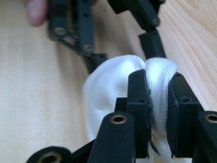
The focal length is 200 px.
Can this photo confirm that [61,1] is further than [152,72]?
Yes

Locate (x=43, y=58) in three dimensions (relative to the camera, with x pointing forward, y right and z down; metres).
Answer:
(0.200, -0.060, -0.022)

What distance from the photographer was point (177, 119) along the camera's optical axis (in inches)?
2.88

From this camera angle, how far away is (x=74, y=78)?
0.191 meters

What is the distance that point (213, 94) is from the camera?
190mm

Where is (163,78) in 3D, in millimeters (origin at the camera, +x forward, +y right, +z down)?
(93, 27, -1)

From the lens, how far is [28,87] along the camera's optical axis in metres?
0.184

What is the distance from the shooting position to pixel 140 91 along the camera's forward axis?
8.2 centimetres

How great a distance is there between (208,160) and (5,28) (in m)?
0.219

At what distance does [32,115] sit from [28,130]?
0.039 ft

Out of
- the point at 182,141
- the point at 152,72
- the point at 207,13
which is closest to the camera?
the point at 182,141

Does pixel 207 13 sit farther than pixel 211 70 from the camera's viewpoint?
Yes

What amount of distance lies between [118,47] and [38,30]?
0.277ft

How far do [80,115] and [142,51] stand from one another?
83mm

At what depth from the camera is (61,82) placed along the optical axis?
18.8cm

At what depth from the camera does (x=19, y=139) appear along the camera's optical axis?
16.2 centimetres

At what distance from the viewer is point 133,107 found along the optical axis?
0.245ft

